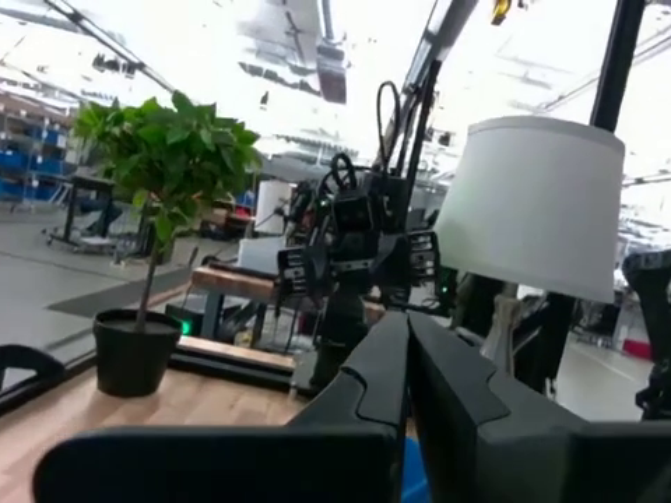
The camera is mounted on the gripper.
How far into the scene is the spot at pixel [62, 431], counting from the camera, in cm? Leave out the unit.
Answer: 54.2
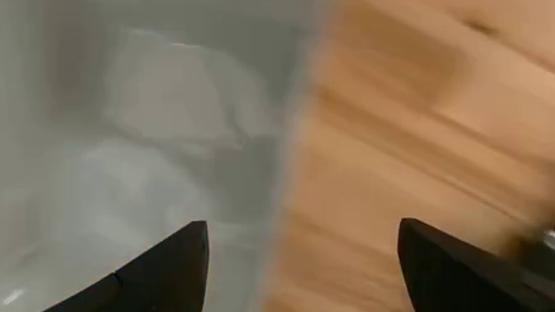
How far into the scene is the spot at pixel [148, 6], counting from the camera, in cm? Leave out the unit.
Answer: 21.0
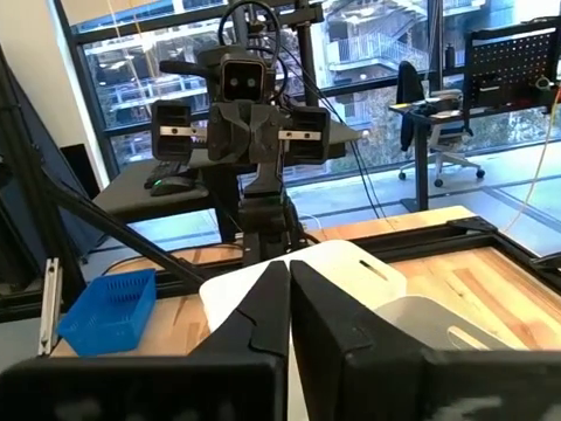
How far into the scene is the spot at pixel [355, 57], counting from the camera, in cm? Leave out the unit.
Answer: 342.6
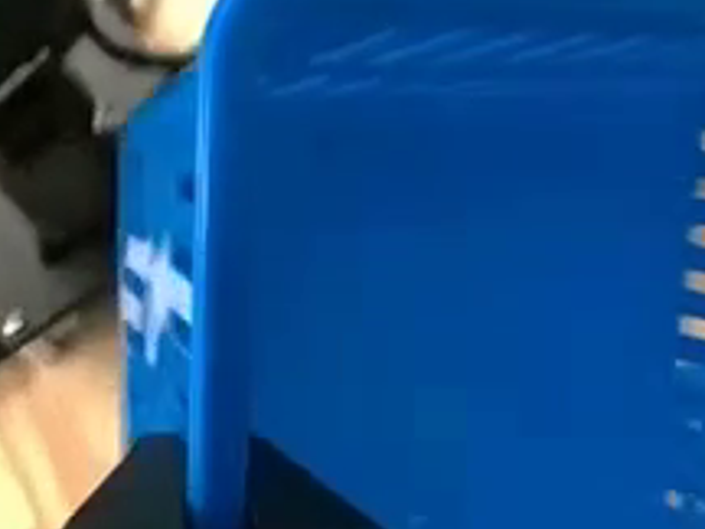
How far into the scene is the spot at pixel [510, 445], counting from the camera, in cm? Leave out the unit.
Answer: 17.6
